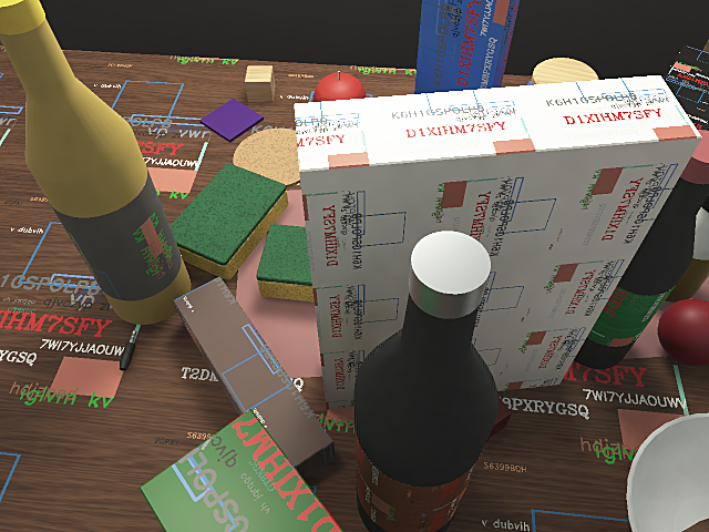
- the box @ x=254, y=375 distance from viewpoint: 495 millimeters.
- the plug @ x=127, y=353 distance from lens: 541 millimeters.
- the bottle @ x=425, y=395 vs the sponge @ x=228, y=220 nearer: The bottle.
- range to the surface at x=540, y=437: 500 millimeters.
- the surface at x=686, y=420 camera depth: 459 millimeters.
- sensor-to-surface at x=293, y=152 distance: 700 millimeters.
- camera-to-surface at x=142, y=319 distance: 562 millimeters.
